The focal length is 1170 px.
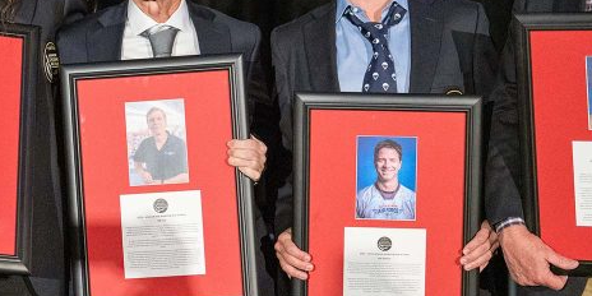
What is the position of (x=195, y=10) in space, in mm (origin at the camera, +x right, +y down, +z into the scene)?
(-285, -392, 3324)

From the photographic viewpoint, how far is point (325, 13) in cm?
325

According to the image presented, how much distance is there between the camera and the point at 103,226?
9.78ft

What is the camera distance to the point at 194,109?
118 inches

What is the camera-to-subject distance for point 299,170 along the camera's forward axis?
299 centimetres

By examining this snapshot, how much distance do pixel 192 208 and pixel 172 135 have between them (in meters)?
0.19

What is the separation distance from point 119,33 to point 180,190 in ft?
1.64

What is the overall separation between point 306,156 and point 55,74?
711 millimetres

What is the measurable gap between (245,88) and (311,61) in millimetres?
219

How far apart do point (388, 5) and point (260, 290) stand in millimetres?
852

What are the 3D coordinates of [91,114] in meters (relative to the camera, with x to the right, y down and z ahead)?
(-0.52, -0.09, 2.97)

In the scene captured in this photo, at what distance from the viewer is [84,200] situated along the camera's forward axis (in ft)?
9.77

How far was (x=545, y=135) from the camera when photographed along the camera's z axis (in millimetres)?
2997

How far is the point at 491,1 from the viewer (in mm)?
4418

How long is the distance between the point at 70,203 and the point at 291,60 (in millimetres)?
720

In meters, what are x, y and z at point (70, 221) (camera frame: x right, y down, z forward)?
(-0.58, 0.19, 2.99)

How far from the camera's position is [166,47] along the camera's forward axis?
321cm

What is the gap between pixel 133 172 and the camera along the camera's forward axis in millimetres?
2983
